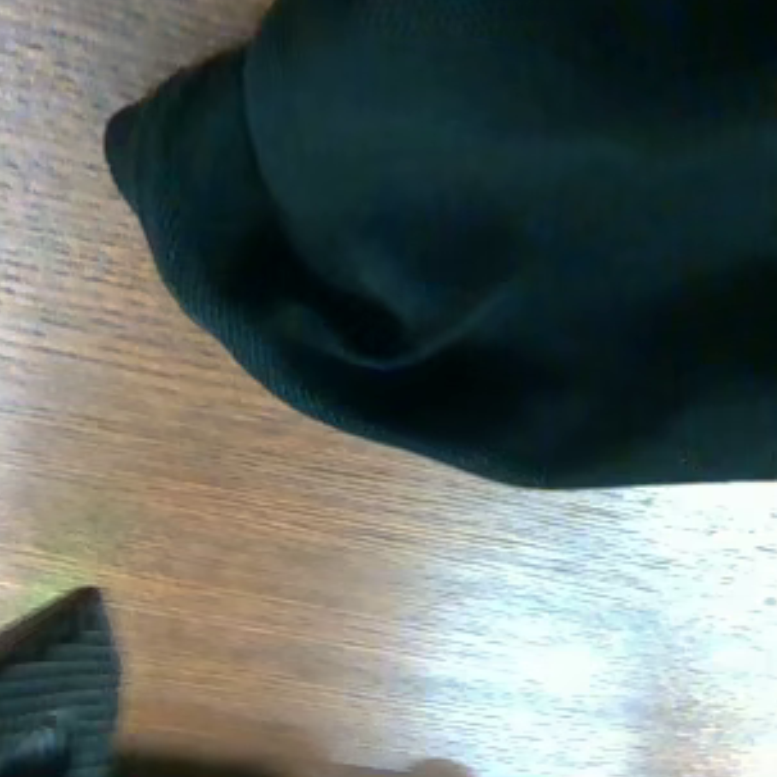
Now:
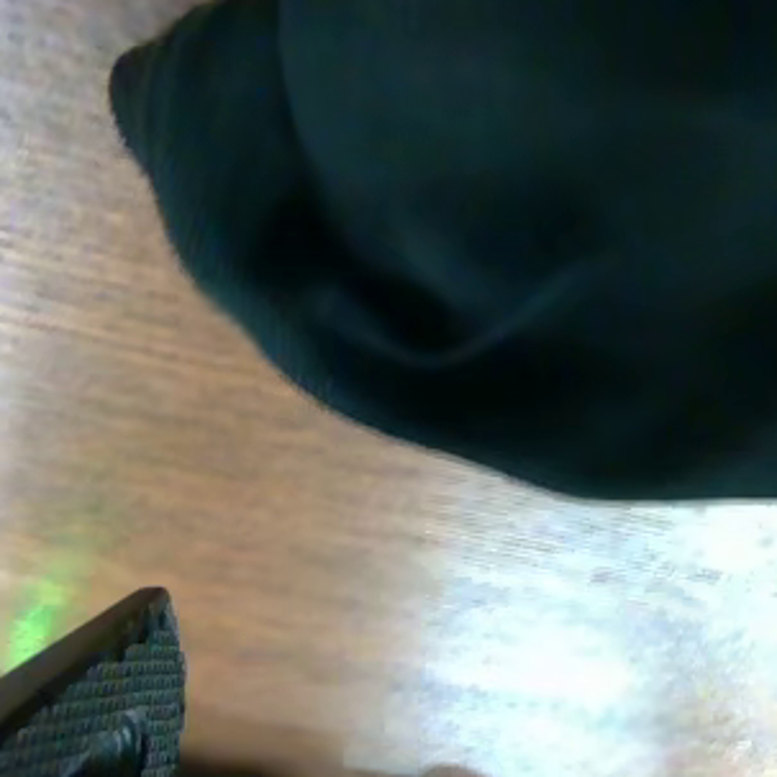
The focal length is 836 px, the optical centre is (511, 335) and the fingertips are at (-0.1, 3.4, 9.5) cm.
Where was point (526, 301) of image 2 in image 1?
[467, 312]
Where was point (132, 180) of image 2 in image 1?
[125, 218]
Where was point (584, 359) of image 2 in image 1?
[518, 359]
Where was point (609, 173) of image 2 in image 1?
[525, 198]
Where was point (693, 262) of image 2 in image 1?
[605, 272]
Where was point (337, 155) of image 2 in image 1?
[298, 190]
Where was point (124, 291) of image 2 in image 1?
[119, 315]
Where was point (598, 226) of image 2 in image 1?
[525, 247]
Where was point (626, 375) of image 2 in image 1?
[556, 372]
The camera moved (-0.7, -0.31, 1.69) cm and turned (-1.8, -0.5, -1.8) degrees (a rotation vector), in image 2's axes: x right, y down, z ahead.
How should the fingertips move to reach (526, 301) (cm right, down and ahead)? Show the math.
Same point in image 1: (467, 312)
Lens distortion: small
Without the rotation = (467, 312) rotated by (1.8, 0.5, 1.8) degrees = (475, 284)
Parallax in x = 475 - 526 = -51 px
Pixels from centre = 475 - 511 = -36 px
Depth = (focal length · move right - pixels from centre · move ahead) / parallax = (836 · (-0.7) - (-36) · 1.69) / (-51) = (-585.2 - (-60.84)) / (-51) = -524.36 / (-51) = 10.3 cm
Right of the camera = (x - centre x) · depth / focal length = (526 - 511) · 10.3 / 836 = 0.2 cm
Down from the camera = (y - centre y) · depth / focal length = (301 - 335) · 10.3 / 836 = -0.4 cm
From the fingertips = (right, down, depth) - fingertips = (0.2, -0.4, 10.3) - (-0.1, 3.4, 9.5) = (0.3, -3.8, 0.8) cm
Between the fingers? no
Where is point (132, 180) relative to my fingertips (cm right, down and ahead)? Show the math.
Same point in image 1: (125, 218)
Lens distortion: small
Without the rotation = (125, 218) rotated by (1.8, 0.5, 1.8) degrees = (136, 180)
Parallax in x = 136 - 132 = 4 px, too small to triangulate
Depth by eye ≈ 11.3 cm
Right of the camera = (x - centre x) · depth / focal length = (132 - 511) · 11.3 / 836 = -5.1 cm
Down from the camera = (y - centre y) · depth / focal length = (180 - 335) · 11.3 / 836 = -2.1 cm
From the fingertips = (right, down, depth) - fingertips = (-5.1, -2.1, 11.3) - (-0.1, 3.4, 9.5) = (-5.0, -5.5, 1.8) cm
Between the fingers? no
